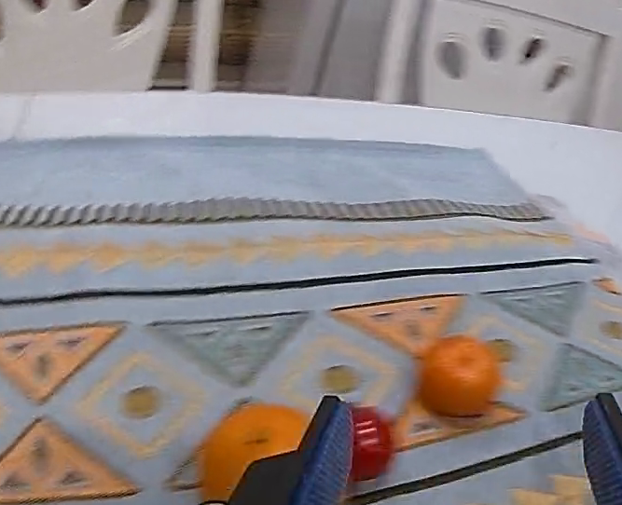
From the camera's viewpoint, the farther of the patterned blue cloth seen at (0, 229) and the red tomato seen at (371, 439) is the patterned blue cloth.
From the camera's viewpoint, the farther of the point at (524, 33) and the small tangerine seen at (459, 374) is the point at (524, 33).
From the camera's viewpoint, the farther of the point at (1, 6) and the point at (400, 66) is the point at (400, 66).
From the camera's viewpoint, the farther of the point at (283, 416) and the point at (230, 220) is the point at (230, 220).
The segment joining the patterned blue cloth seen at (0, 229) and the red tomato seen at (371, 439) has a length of 25.1 cm.
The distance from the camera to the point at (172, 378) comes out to 27.4 cm.
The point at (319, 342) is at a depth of 30.8 cm.
